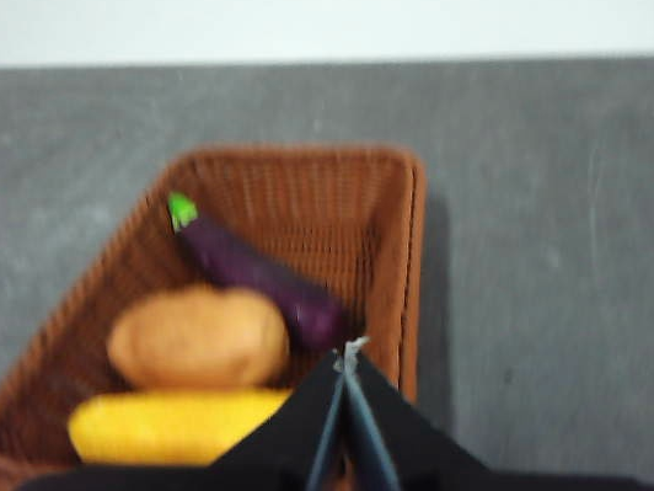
<question>More than 20 cm between the camera and the orange-brown potato near 198,337?</question>
<answer>Yep.</answer>
<question>More than 10 cm between the camera and the yellow corn cob near 170,426?</question>
<answer>Yep.</answer>
<question>More than 18 cm between the camera and the basket near 305,190?</question>
<answer>Yep.</answer>
<question>More than 70 cm between the camera and the purple eggplant near 256,275?</question>
<answer>Nope.</answer>
<question>More than 12 cm between the camera and the point at 567,432?</question>
<answer>Yep.</answer>
<question>More than 89 cm between the camera and the point at 476,166?</question>
<answer>Nope.</answer>
<question>Need to know if the point at 153,0 is further from the camera than the point at 122,159.</question>
<answer>Yep.</answer>
<question>how far away is the point at 167,197 from the camera in this shot
In cm, please.</question>
<answer>Estimated at 39.8 cm.</answer>
